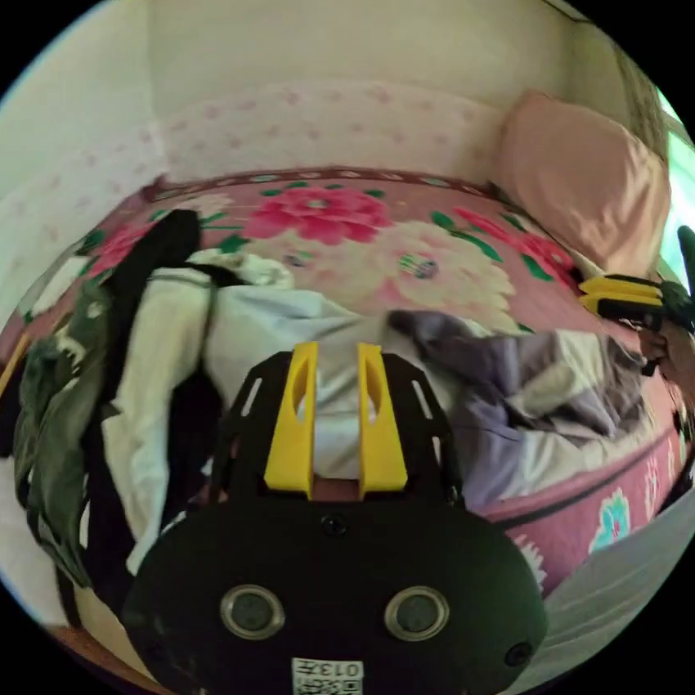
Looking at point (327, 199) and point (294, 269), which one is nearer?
point (294, 269)

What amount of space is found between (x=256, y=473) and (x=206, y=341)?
0.324 m

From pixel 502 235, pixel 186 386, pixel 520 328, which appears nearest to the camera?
pixel 186 386

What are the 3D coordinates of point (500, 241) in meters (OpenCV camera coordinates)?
(0.656, -0.447, 0.795)

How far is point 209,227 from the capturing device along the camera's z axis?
779mm

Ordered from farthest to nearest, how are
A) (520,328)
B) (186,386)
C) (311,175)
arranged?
(311,175) > (520,328) > (186,386)

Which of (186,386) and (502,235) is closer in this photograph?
(186,386)

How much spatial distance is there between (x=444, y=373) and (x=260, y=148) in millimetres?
1959

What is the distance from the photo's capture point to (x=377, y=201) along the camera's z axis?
95.0cm

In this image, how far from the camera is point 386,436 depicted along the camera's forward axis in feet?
0.248

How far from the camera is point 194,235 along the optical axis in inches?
21.76

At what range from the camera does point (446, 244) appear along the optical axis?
71.7 cm

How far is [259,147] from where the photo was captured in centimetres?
125.8

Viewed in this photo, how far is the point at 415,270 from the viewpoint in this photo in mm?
601

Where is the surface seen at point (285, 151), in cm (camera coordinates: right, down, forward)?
(-44.6, -145.6, 130.5)

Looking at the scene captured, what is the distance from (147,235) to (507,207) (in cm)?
189.6

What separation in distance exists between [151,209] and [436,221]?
5.892ft

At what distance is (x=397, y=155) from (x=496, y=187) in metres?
0.807

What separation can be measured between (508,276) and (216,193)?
1.593 metres

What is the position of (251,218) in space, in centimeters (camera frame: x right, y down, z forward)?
(-39.1, -52.9, 80.9)

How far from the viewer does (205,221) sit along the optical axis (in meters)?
0.819

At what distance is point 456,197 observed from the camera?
1111mm

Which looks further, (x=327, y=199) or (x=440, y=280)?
(x=327, y=199)
